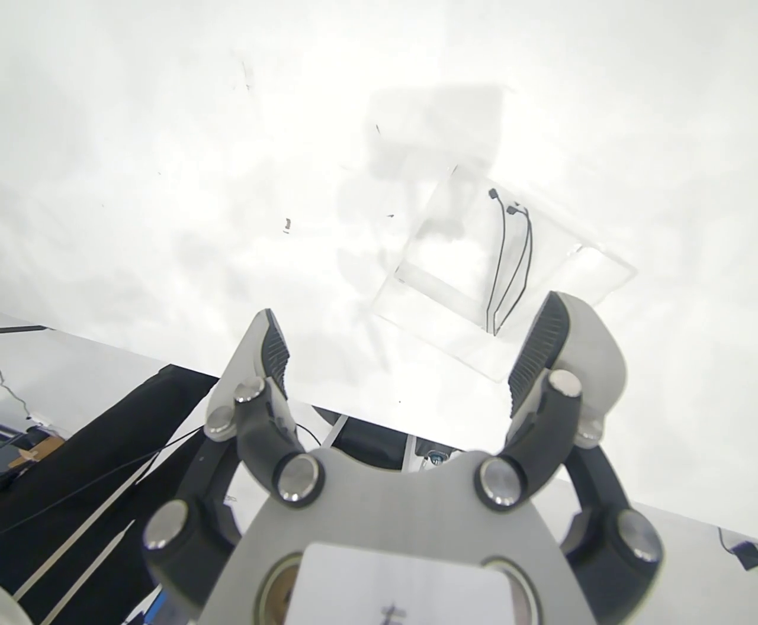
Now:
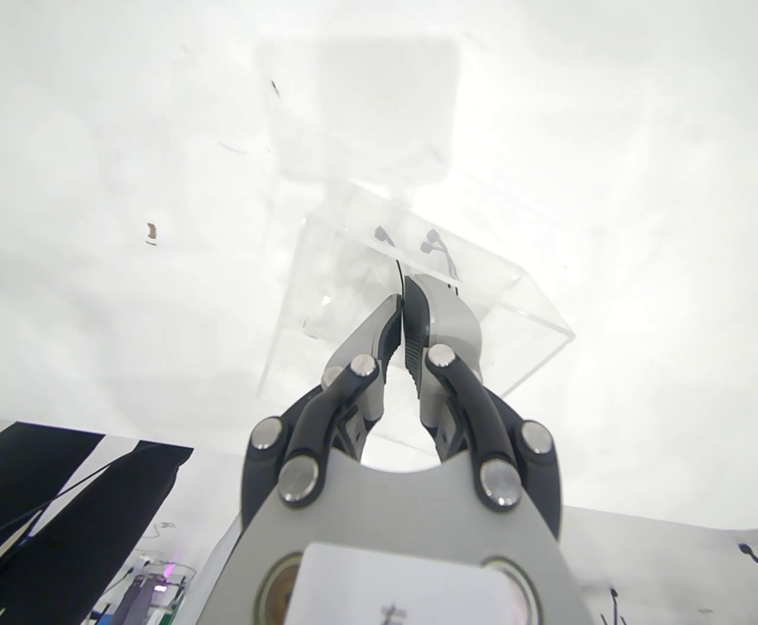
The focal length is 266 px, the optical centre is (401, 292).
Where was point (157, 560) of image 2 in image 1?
hidden
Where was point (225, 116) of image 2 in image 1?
[347, 147]
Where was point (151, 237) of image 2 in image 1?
[287, 227]
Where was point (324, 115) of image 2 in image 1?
[410, 142]
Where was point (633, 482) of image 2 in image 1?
[680, 474]
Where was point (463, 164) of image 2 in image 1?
[506, 169]
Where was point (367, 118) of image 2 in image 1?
[438, 142]
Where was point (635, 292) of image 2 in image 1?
[659, 270]
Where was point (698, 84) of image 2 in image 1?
[692, 102]
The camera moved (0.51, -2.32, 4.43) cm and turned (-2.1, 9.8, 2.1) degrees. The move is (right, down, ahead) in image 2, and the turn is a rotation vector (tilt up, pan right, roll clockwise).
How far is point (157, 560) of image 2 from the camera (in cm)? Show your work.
Same point in image 1: hidden, so can't triangulate
Depth by eye ~ 254.2 cm
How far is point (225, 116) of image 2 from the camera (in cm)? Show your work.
Same point in image 1: (347, 147)
Lens distortion: small
Corrected for the turn = (347, 147) rotated by (2.1, -9.8, -2.1) degrees = (290, 129)
Parallax in x = 290 - 225 = 65 px
Pixels from centre = 290 - 401 = -111 px
Depth = (focal length * move right - pixels from centre * move ahead) / parallax = (266 * 0.51 - (-111) * 4.43) / 65 = (135.66 - (-491.73)) / 65 = 627.39 / 65 = 9.7 cm
